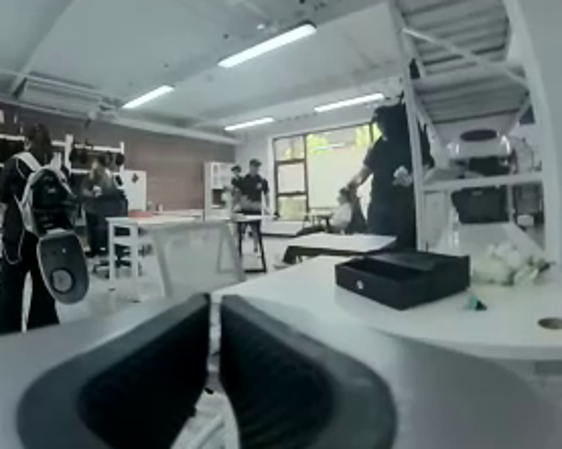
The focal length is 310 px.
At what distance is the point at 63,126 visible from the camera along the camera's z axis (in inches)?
155.79

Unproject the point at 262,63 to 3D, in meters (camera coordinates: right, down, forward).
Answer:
(-0.211, -2.344, 4.069)

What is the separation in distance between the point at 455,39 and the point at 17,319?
3.278 metres

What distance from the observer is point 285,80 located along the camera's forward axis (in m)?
4.731

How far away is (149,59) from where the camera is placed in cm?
346.5

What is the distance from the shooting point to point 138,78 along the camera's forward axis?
3.968 m

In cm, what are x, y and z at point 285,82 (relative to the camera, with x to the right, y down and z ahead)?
(13.0, -239.4, 483.0)

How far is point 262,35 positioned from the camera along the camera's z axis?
10.143 feet

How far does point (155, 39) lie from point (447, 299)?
378.4 cm

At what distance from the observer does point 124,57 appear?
329.0cm

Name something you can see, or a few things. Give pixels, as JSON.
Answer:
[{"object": "box", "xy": [400, 275]}]

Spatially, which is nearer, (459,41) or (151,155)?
(459,41)

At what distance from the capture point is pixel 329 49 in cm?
376.5

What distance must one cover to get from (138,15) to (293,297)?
10.595 feet

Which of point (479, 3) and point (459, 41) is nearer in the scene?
point (479, 3)

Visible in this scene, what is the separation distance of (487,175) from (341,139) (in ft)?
13.910

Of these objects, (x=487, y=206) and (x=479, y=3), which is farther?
(x=487, y=206)

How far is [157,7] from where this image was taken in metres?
2.356
